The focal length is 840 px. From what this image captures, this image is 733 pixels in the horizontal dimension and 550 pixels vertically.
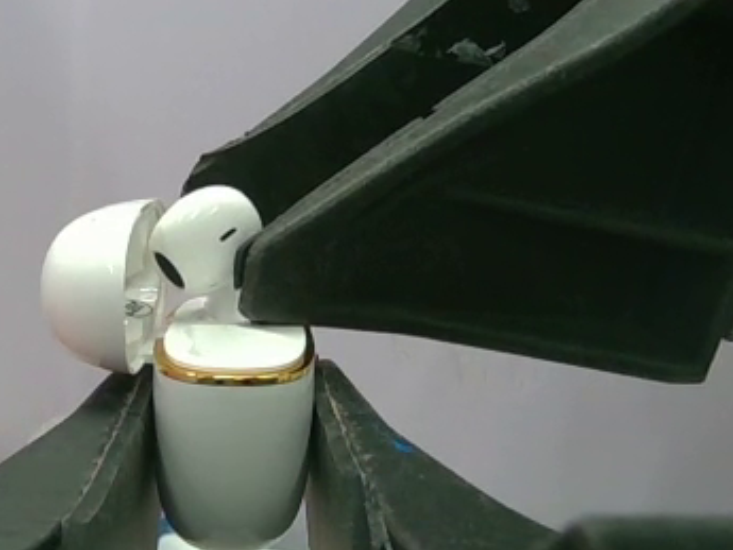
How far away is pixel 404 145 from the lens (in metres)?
0.13

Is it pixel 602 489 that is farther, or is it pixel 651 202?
pixel 602 489

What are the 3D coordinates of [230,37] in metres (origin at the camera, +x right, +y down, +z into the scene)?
(-0.111, -0.194, 0.671)

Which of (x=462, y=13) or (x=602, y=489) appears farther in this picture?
(x=602, y=489)

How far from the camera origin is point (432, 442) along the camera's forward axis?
29.20 inches

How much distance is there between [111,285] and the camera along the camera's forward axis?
0.337ft

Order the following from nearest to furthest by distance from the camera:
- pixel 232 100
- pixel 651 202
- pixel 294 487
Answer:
pixel 294 487
pixel 651 202
pixel 232 100

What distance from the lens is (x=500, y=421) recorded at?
0.73 metres

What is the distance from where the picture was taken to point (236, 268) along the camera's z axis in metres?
0.13

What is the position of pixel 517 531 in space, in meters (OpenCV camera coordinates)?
(0.013, 0.023, 0.076)

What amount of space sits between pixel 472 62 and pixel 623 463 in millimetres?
623

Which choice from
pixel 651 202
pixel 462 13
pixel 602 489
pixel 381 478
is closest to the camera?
pixel 381 478

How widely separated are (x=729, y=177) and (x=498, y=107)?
4.2cm

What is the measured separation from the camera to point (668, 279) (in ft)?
0.48

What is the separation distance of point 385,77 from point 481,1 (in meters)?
0.03

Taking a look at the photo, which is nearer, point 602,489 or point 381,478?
point 381,478

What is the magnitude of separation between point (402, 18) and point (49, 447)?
0.366 feet

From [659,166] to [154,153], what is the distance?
61.3 cm

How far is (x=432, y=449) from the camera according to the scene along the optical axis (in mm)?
743

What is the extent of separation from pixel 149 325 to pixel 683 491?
697mm

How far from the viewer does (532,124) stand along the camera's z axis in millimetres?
131

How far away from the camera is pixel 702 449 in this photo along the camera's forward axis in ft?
2.35

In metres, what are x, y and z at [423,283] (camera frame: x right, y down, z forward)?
(0.009, 0.001, 0.133)
